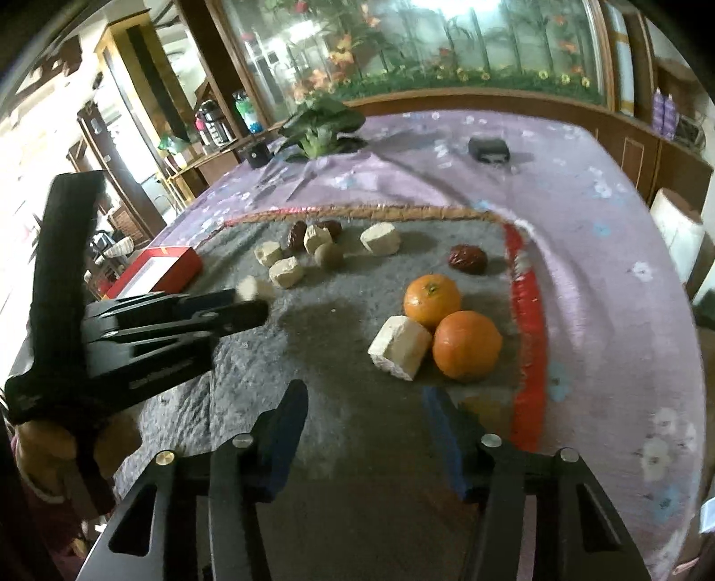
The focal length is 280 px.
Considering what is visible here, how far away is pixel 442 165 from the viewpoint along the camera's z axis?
304 millimetres

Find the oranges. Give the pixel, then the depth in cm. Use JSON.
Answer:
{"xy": [465, 344], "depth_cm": 11.8}

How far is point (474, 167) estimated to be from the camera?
11.15 inches

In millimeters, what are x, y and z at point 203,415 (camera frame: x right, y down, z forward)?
(-112, 70, 165)

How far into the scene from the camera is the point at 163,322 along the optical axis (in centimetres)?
15.5

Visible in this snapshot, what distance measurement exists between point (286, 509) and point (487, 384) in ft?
0.411

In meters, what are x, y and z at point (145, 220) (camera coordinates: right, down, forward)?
(-2.902, -1.314, 2.717)

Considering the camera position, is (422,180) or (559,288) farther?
(422,180)

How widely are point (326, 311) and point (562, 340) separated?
0.157m

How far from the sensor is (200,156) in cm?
157.0

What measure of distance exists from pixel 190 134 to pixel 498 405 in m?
2.478

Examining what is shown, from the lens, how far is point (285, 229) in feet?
0.919

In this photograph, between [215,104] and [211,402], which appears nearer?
[211,402]

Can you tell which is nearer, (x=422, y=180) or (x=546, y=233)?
(x=546, y=233)

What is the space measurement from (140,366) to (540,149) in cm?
48.6

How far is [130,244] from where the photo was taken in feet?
7.629

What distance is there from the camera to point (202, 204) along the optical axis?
1.686ft

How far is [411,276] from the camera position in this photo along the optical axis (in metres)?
0.192
